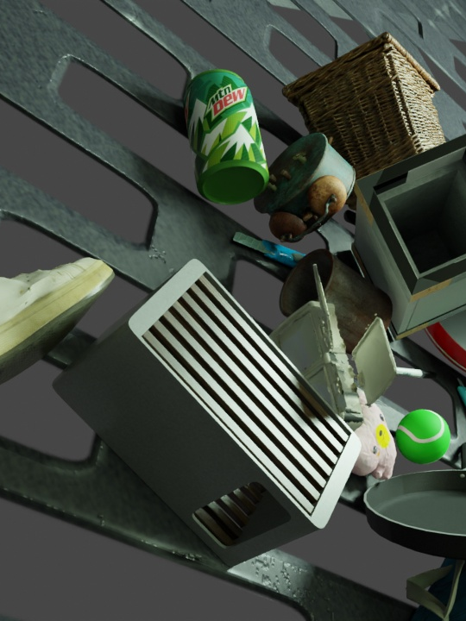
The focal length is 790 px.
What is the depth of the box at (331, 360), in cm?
79.4
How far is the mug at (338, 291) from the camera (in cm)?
92.2
